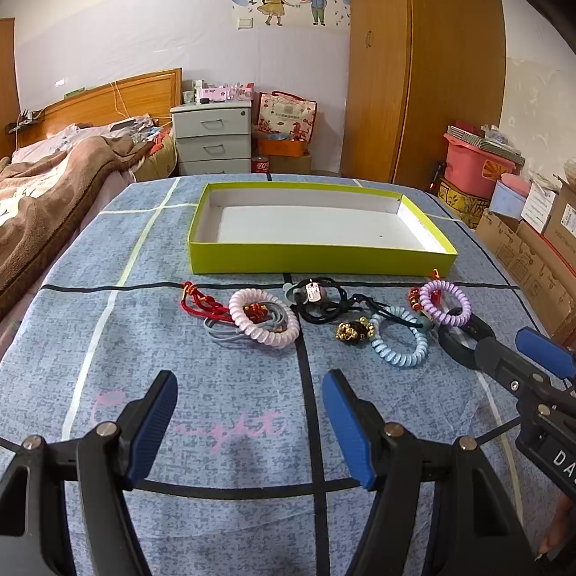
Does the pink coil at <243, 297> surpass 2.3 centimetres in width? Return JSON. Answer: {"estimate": true}
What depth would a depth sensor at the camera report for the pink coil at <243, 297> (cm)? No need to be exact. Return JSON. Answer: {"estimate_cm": 20}
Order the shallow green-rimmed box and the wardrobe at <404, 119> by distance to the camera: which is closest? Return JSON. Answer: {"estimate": "shallow green-rimmed box"}
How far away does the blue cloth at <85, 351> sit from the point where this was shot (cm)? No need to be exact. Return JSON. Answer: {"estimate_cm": 18}
